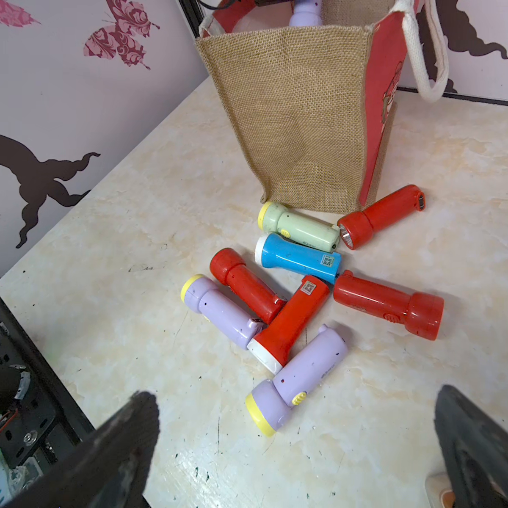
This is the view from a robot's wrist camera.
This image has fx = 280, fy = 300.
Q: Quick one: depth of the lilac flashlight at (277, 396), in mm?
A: 300 millimetres
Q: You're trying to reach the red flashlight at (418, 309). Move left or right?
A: right
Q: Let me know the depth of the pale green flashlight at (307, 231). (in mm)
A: 403 millimetres
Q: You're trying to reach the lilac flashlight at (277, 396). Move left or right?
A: left
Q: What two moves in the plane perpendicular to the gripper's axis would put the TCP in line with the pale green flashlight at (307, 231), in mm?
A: right: 13 millimetres, down: 77 millimetres
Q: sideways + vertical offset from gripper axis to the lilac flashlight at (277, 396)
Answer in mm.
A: left: 22 millimetres, down: 179 millimetres
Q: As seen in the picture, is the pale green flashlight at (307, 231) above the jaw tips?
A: yes
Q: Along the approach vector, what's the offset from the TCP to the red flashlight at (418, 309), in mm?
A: 185 millimetres
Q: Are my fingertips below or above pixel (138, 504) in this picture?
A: above
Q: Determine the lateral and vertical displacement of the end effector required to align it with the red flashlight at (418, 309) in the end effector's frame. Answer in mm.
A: right: 130 millimetres, down: 109 millimetres
